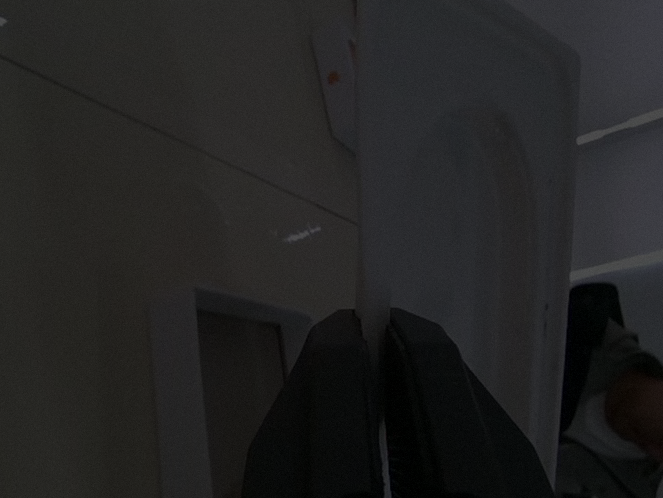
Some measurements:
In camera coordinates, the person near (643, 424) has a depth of 90.1 centimeters.
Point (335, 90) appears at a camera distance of 43.6 centimeters.
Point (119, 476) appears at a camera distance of 16.9 centimeters.
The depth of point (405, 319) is 8.7 centimeters.
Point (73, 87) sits 20.9 centimeters from the camera.
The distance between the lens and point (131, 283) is 20.2 centimeters.
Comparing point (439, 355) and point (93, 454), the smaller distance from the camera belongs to point (439, 355).
